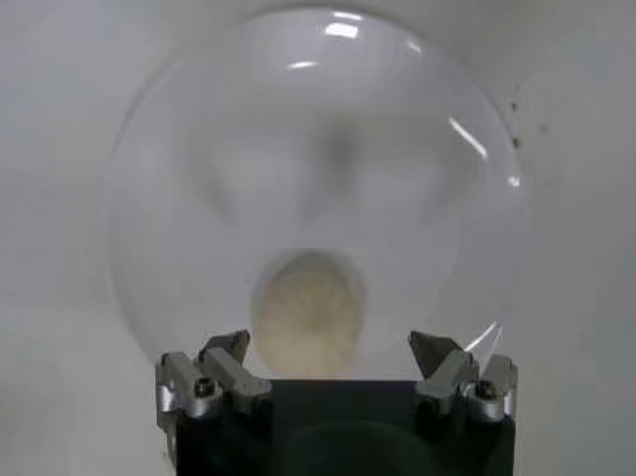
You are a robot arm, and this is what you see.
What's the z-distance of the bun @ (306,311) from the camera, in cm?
32.3 centimeters from the camera.
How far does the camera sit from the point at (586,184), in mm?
Its depth is about 357 millimeters.
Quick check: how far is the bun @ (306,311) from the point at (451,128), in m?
Somewhere around 0.182 meters.
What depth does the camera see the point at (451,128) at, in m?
I'd say 0.334 meters.
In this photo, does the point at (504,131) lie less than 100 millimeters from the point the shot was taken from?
No.
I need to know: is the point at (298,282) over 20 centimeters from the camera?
Yes.
